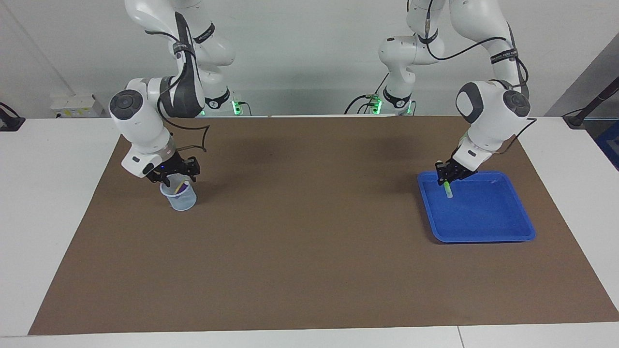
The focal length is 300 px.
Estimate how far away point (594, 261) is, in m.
0.91
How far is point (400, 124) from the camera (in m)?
1.22
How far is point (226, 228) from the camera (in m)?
0.95
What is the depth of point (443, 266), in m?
0.88
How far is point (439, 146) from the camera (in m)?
1.16
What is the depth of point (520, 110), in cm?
66.2
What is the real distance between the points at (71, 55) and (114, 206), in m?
1.21
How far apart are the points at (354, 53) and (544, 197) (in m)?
1.17
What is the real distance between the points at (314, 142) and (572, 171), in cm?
97.5
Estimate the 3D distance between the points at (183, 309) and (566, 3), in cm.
220.6
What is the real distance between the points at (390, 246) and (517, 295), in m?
0.37
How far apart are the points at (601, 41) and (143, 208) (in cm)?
252.3
